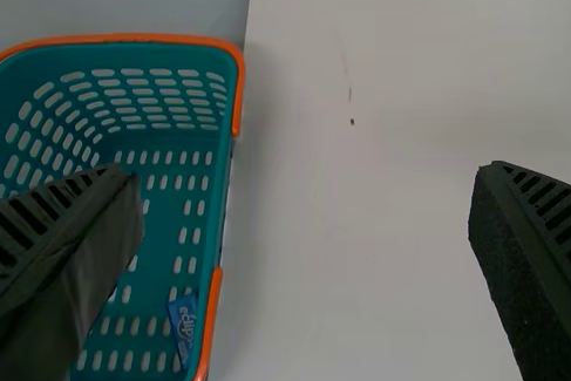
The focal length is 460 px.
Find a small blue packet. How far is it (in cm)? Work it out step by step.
Location: (182, 311)
Edge pixels: (182, 297), (182, 366)
Span in the image = 366 − 297 = 69 px
True span ≈ 7.4 cm
Depth = focal length × true span ÷ span in the image = 460 × 7.4 ÷ 69 = 49.3 cm
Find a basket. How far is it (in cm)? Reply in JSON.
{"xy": [148, 103], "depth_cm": 59.1}
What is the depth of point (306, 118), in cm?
50.6
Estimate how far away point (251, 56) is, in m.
0.544
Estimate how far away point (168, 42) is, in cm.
50.2
